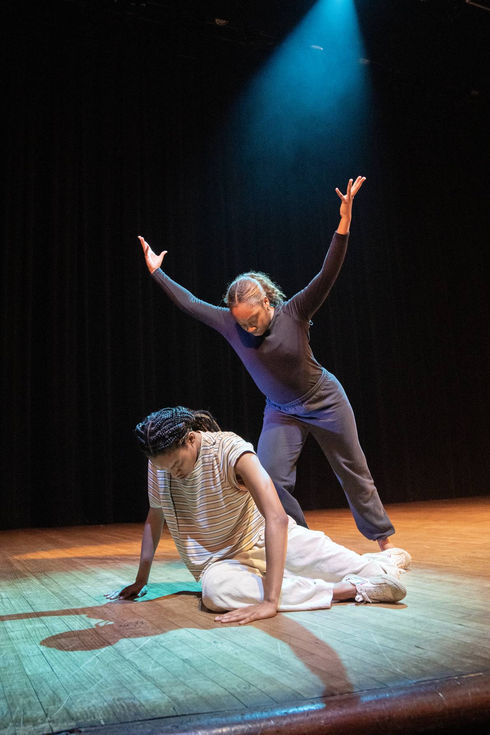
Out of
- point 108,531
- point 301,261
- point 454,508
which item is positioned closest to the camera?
point 108,531

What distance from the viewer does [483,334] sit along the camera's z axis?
702 centimetres

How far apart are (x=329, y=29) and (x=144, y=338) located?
11.3 feet

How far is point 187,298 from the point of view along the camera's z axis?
242 centimetres

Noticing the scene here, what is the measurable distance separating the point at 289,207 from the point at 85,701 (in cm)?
565

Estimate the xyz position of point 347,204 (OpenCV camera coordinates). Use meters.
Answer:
(0.37, -0.60, 2.16)

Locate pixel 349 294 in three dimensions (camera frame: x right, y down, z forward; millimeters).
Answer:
(1111, -771, 6299)

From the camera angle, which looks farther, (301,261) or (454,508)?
(301,261)

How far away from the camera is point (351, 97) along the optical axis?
6.58m

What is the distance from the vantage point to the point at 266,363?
2263 mm

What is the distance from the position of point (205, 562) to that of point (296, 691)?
29.1 inches

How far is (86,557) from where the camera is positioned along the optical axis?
2813mm

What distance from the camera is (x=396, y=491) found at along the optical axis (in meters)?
6.13

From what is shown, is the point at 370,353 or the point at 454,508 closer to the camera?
the point at 454,508

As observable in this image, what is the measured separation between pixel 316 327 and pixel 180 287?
12.3 ft

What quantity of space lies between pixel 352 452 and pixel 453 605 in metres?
0.82

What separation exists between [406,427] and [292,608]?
16.5 feet

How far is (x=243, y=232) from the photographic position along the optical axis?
5800 millimetres

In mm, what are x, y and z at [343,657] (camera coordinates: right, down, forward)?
(185, 543, 1131)

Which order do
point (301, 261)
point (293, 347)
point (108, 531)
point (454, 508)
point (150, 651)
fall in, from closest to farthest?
point (150, 651) < point (293, 347) < point (108, 531) < point (454, 508) < point (301, 261)

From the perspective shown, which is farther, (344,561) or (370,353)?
(370,353)

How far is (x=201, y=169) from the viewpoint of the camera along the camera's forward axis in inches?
225

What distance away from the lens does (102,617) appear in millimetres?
1552
